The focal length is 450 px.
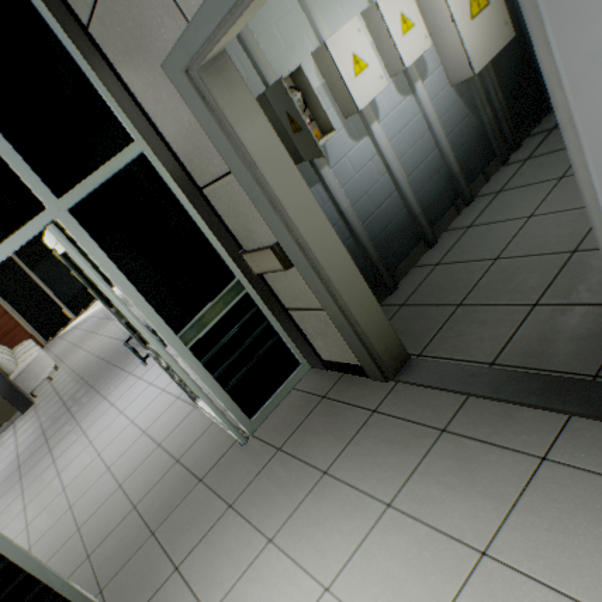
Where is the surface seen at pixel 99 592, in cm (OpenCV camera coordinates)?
(-139, 202, 272)

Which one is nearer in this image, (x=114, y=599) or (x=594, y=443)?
(x=594, y=443)

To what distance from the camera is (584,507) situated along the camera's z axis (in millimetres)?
1759

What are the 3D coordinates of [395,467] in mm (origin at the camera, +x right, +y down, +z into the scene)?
(489, 892, 2359)

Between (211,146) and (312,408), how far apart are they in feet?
5.96

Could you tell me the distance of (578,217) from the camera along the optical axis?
337 centimetres

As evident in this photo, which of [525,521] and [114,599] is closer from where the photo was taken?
[525,521]

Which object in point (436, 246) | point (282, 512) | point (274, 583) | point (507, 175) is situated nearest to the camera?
point (274, 583)

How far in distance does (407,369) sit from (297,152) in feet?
5.39

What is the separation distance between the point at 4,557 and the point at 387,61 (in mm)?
4394

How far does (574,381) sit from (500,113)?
3302 millimetres

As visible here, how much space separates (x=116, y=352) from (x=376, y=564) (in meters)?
6.84

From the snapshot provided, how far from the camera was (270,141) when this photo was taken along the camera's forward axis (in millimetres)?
2412

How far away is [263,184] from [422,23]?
7.76ft

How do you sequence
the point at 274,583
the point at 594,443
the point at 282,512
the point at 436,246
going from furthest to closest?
the point at 436,246 → the point at 282,512 → the point at 274,583 → the point at 594,443

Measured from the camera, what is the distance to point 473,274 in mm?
3487

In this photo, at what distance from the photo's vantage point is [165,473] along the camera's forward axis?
11.6 feet

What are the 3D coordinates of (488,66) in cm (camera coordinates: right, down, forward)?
(162, -203, 458)

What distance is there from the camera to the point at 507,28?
14.4ft

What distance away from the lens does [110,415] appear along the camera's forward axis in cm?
533

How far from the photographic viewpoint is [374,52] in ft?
12.6

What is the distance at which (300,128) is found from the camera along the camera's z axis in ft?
9.74

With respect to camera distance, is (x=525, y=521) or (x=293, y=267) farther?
(x=293, y=267)
